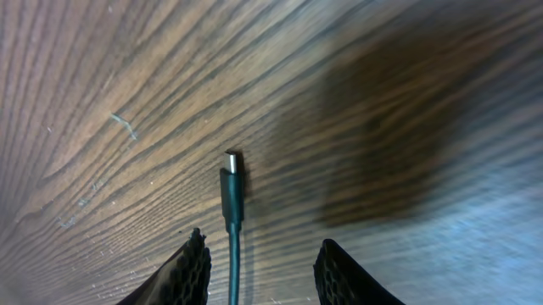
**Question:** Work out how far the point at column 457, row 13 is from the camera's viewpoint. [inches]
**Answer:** Looks like 2.6 inches.

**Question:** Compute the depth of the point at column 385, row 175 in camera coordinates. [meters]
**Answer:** Depth: 0.090 meters.

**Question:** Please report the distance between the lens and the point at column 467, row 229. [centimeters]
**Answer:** The point at column 467, row 229 sits about 8.6 centimeters away.

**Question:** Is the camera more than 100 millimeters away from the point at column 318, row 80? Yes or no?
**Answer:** No.

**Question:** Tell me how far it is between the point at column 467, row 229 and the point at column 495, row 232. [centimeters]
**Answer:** approx 0.7 centimeters

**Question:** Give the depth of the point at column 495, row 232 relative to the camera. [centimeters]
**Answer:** Around 8.3 centimeters.

